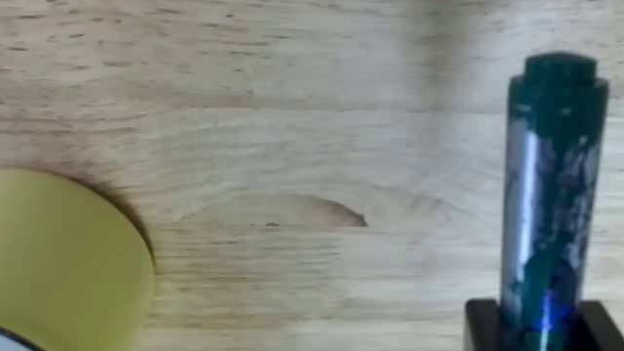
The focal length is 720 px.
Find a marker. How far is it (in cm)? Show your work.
Pixel: (556, 192)
Edges: (503, 240), (586, 251)
Span in pixels = √((586 - 503)² + (251 - 240)²) = 84 px
Physical span ≈ 1.7 cm
Depth = focal length × physical span / span in pixels = 720 × 1.7 / 84 = 14.6 cm
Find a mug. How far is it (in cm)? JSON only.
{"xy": [43, 270], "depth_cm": 22.9}
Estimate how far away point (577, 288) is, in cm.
15.2
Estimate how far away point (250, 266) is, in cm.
30.1
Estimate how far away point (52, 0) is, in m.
0.23
